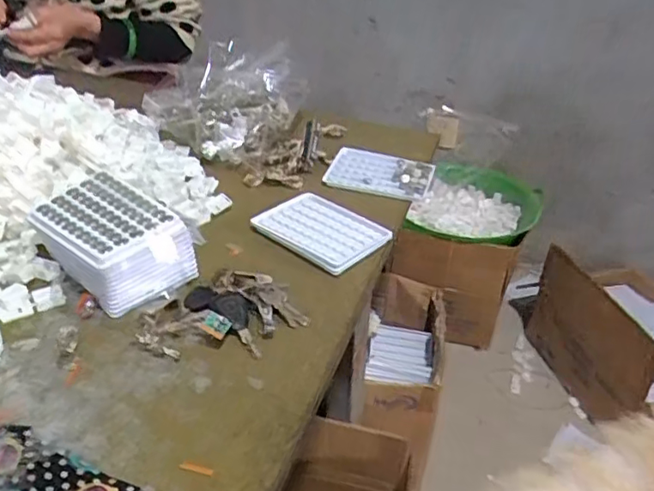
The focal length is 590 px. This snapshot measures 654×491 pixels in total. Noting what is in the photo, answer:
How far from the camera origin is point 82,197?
57.2 cm

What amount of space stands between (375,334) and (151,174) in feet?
2.03

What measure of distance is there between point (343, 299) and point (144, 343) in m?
0.18

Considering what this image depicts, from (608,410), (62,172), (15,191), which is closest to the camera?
(15,191)

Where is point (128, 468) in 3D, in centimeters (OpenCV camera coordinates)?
(-13.7, 15.4, 40.6)

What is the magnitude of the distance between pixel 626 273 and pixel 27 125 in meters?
1.38

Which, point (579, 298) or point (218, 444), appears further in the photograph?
point (579, 298)

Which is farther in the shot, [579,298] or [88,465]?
[579,298]

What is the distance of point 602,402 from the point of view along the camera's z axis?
4.133 ft

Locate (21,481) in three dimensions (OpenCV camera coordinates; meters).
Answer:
(-0.202, 0.156, 0.389)

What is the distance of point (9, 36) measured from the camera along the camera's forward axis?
1.03m

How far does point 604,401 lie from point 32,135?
3.888 ft

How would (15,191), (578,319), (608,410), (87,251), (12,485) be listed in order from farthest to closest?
(578,319)
(608,410)
(15,191)
(87,251)
(12,485)

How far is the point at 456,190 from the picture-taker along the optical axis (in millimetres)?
1506

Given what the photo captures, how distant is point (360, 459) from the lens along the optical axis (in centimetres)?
93.9

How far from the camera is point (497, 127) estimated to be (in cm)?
131.0

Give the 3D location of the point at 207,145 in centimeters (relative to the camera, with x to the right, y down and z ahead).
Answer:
(-15.6, -13.1, 76.8)

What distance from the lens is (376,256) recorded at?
0.60m

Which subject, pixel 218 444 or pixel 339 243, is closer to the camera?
pixel 218 444

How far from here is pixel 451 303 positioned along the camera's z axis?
4.586ft

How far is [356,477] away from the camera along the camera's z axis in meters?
0.96

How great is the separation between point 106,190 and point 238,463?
304 millimetres

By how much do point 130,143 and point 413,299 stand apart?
66.8cm
